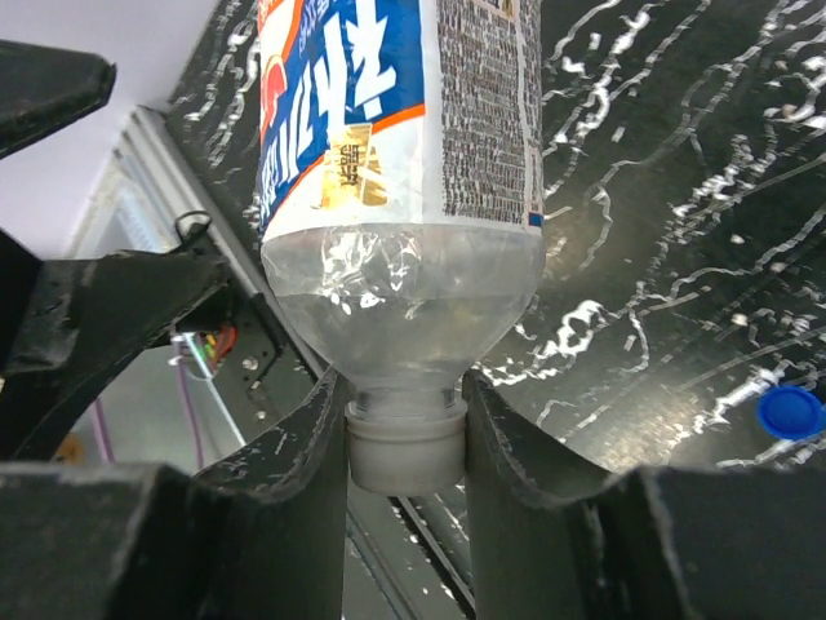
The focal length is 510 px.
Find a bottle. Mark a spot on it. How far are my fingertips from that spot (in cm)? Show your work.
Where the fingertips would meet: pixel (412, 381), depth ≈ 14.9 cm
Bottle: pixel (403, 248), depth ≈ 9.7 cm
Forward = object depth − fingertip depth = 9.7 − 14.9 = -5.2 cm
Right of the fingertips ≈ -0.1 cm
Down from the fingertips ≈ -3.2 cm
Distance = √(forward² + right² + down²) = √((-5.2)² + (-0.1)² + (-3.2)²) = 6.1 cm
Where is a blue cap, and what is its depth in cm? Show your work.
Position in the image: (790, 412)
Edges: (791, 386), (791, 439)
Apparent size = 439 − 386 = 53 px
Real size ≈ 3.0 cm
Depth = focal length × real size / apparent size = 510 × 3.0 / 53 = 28.9 cm
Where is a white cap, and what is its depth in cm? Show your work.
Position in the image: (403, 457)
Edges: (349, 450), (463, 446)
Apparent size = √((463 − 349)² + (450 − 446)²) = 114 px
Real size ≈ 2.7 cm
Depth = focal length × real size / apparent size = 510 × 2.7 / 114 = 12.1 cm
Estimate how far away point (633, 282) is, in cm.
33.7
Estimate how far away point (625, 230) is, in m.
0.34
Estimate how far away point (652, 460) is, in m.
0.33
